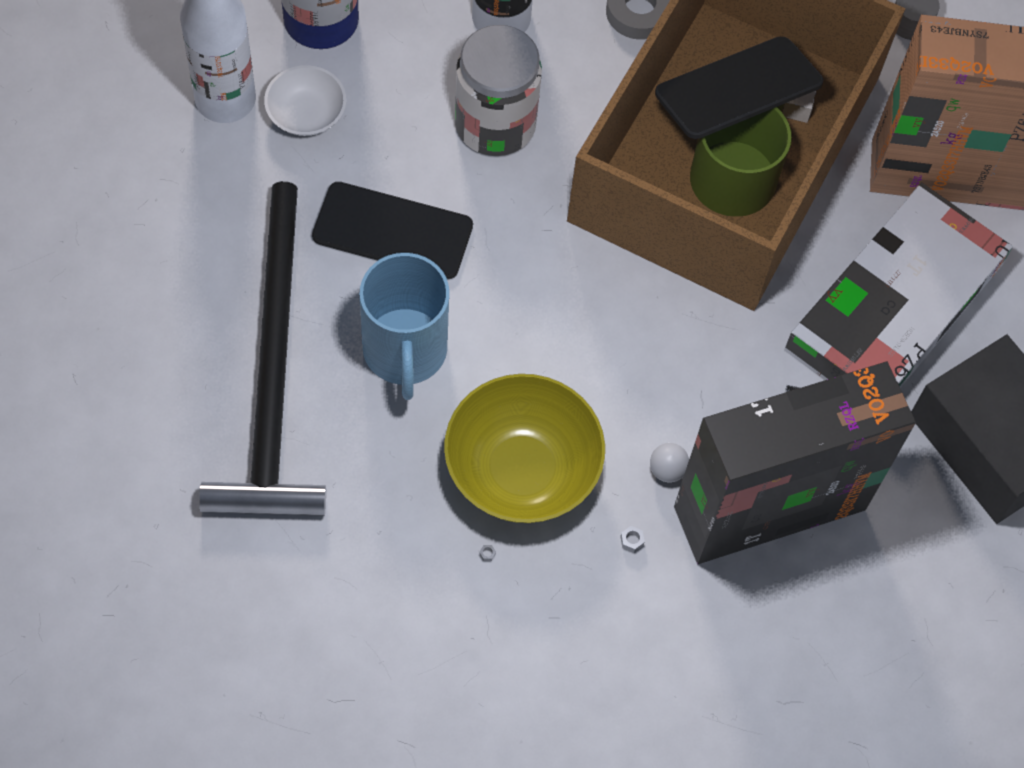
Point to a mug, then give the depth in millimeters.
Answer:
[404, 306], 1859 millimeters

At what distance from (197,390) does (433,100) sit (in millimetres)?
383

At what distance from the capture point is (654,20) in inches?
78.59

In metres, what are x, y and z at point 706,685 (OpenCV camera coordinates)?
(0.169, 0.262, 1.730)

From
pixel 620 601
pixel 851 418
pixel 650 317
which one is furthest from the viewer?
pixel 650 317

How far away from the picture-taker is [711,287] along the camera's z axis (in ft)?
6.189

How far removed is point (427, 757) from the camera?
66.63 inches

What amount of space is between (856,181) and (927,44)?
0.215 meters

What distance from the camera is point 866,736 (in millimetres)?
1717

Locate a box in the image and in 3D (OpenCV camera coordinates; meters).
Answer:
[900, 291], at (0.362, -0.086, 1.856)

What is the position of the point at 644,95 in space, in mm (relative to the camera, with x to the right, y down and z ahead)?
(130, -283, 1951)

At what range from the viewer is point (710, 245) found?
5.981 feet

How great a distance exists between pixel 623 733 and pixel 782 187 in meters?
0.569

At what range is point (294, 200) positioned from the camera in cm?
189.1

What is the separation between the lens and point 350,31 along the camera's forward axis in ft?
6.512

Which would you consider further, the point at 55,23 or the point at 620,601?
the point at 55,23

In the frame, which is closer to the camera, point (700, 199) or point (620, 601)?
point (620, 601)

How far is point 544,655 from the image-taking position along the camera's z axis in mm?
1735

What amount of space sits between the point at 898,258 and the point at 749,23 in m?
0.313
